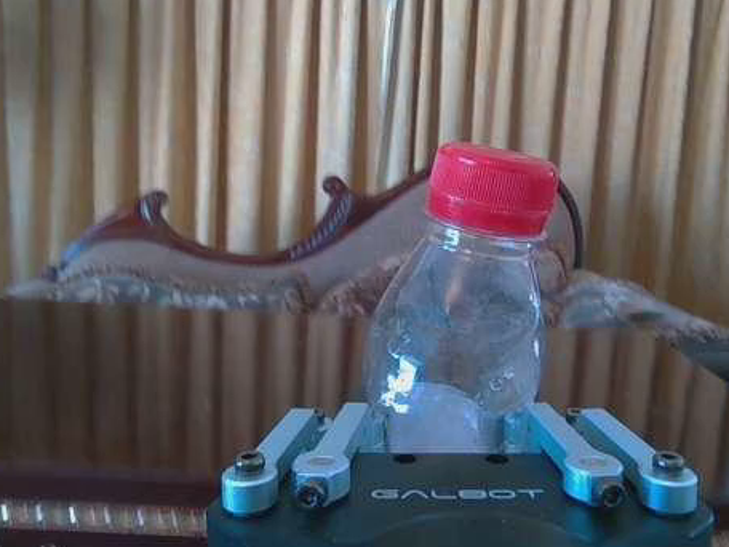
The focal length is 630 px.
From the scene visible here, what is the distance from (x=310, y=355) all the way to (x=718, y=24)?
101.07 inches

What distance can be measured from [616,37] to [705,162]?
642 millimetres

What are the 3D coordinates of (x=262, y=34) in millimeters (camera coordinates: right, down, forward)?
(-393, -934, 2440)

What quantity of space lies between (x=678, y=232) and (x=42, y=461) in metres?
2.624

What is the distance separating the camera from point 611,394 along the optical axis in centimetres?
58.0

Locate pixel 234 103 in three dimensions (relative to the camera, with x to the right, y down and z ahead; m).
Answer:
(-0.510, -0.673, 2.485)

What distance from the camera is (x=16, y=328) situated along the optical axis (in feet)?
2.327

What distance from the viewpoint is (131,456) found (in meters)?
0.444

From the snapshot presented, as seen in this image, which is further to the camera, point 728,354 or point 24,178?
point 24,178

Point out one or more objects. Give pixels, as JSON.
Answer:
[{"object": "bottle", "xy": [462, 331]}]

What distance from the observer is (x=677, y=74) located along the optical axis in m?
2.444

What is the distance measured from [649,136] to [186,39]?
1911mm

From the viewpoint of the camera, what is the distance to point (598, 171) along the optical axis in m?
2.515

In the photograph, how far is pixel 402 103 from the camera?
2.468 m

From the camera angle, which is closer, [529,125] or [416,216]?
[416,216]

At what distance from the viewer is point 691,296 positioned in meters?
2.573

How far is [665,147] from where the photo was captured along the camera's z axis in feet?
8.165
